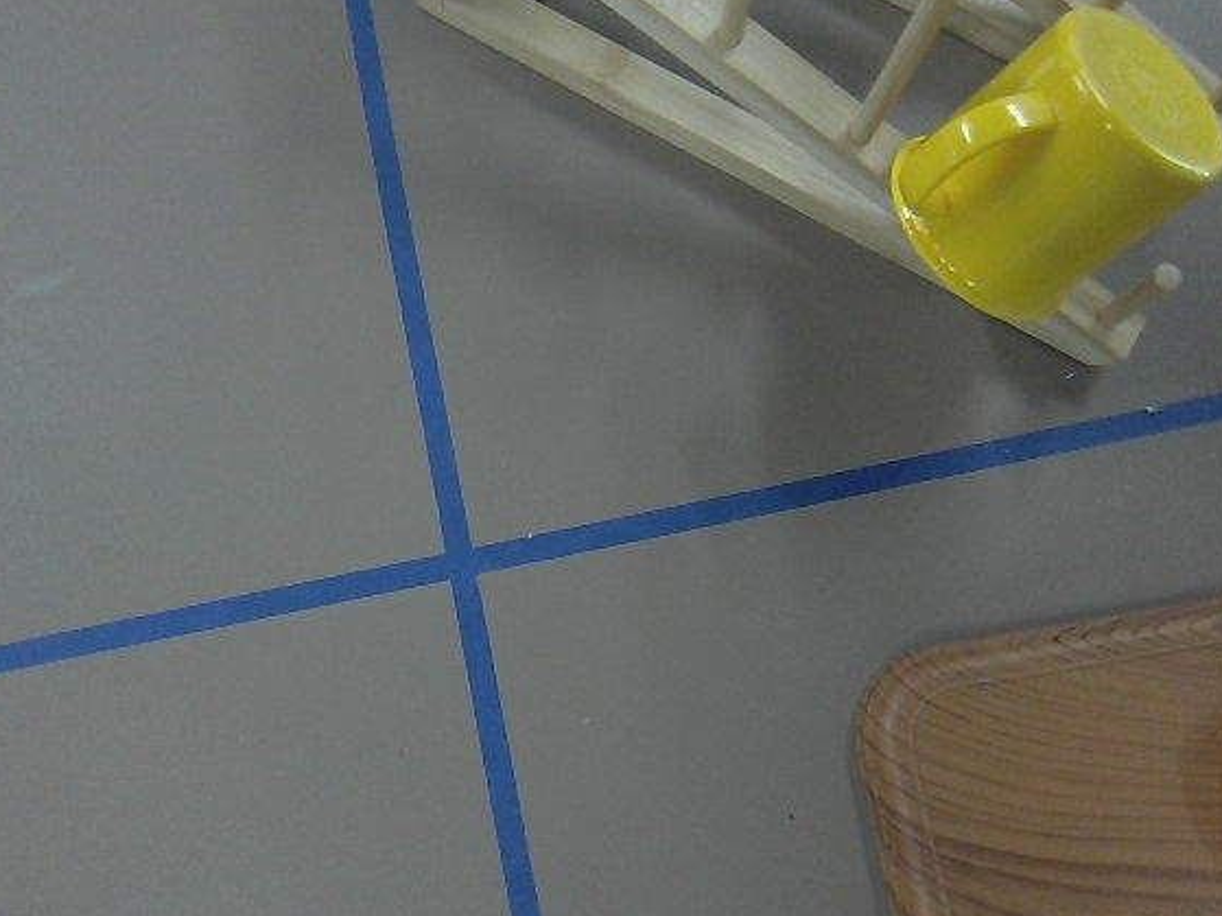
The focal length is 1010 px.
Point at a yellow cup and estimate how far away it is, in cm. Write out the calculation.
Location: (1094, 134)
Endpoints: (990, 84), (1122, 247)
Apparent size = sqrt((1122 - 990)**2 + (247 - 84)**2) = 210 px
Actual size ~ 6.3 cm
Depth = focal length * actual size / apparent size = 1010 * 6.3 / 210 = 30.3 cm
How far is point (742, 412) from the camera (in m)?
0.384
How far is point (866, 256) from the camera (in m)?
0.396
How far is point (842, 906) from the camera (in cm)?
34.6
